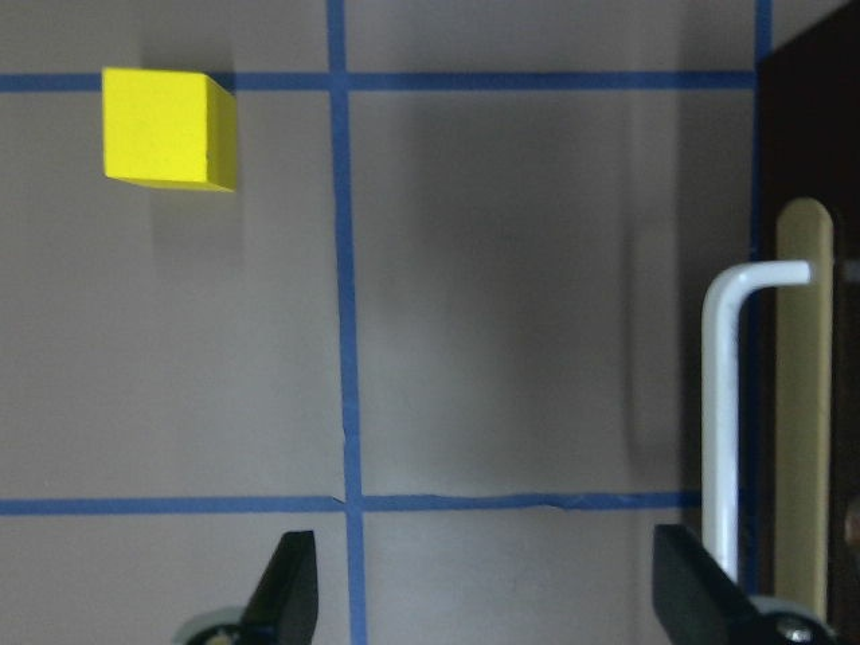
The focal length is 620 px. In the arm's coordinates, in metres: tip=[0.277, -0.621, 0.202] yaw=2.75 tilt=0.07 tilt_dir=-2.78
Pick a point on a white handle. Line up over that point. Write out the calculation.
White handle: pixel (739, 281)
Spot straight below the gripper: (440, 399)
Offset right in the picture ≈ 0.094 m
Offset up in the picture ≈ 0.066 m
Picture right, in the arm's axes = (cos(yaw), sin(yaw)) = (cos(2.75), sin(2.75)) = (-0.924, 0.382)
Picture up, in the arm's axes = (-sin(yaw), cos(yaw)) = (-0.382, -0.924)
Move = offset right × picture right + offset up × picture up = 0.094 × (-0.924, 0.382) + 0.066 × (-0.382, -0.924) = (-0.112, -0.025) m
Target = tip + move = (0.277, -0.621) + (-0.112, -0.025) = (0.165, -0.646) m
Length of the move = √((-0.112)² + (-0.025)²) = 0.115 m
Lined up before the move (within 0.02 m)? 0.115 ≥ 0.02, so no
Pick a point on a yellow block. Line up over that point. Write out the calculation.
Yellow block: pixel (168, 120)
Spot straight below the gripper: (440, 399)
Offset right in the picture ≈ -0.130 m
Offset up in the picture ≈ 0.150 m
Picture right, in the arm's axes = (cos(yaw), sin(yaw)) = (cos(2.75), sin(2.75)) = (-0.924, 0.382)
Picture up, in the arm's axes = (-sin(yaw), cos(yaw)) = (-0.382, -0.924)
Move = offset right × picture right + offset up × picture up = -0.130 × (-0.924, 0.382) + 0.150 × (-0.382, -0.924) = (0.063, -0.188) m
Target = tip + move = (0.277, -0.621) + (0.063, -0.188) = (0.340, -0.809) m
Length of the move = √(0.063² + (-0.188)²) = 0.198 m
Lined up before the move (within 0.02 m)? 0.198 ≥ 0.02, so no
